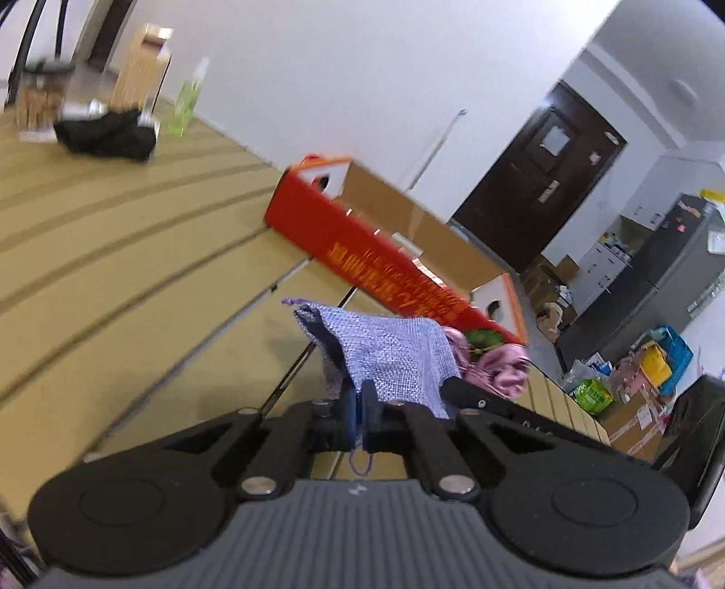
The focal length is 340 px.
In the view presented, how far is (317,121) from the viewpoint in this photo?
147.8cm

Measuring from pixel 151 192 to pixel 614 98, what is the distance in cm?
430.2

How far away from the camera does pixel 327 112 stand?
4.738ft

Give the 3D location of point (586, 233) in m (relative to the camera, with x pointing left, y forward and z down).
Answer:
(-2.618, 3.207, -0.811)

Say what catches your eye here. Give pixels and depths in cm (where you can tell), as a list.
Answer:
- purple woven pouch (390,349)
- red open cardboard box (385,258): 35.1 cm
- slatted wooden table (113,254): 21.7 cm
- black cloth (109,136): 27.7 cm
- green bottle (186,104): 40.5 cm
- brown carton (141,64): 34.3 cm

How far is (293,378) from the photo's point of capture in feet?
0.789

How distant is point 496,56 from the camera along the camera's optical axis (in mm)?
1111

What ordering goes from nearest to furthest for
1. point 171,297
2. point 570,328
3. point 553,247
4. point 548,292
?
point 171,297 < point 570,328 < point 548,292 < point 553,247

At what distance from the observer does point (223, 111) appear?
5.180ft

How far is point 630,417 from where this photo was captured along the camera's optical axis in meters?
1.236

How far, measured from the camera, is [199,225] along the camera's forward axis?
1.006 ft

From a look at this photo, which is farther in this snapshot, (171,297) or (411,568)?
(171,297)

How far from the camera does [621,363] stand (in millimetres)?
1753

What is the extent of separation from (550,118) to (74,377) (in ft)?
13.311

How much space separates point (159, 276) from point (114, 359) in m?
0.087

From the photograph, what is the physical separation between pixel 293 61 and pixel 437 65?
71.4 cm

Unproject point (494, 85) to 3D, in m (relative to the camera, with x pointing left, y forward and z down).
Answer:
(-0.597, 1.181, -0.964)

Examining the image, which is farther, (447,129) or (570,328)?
(570,328)
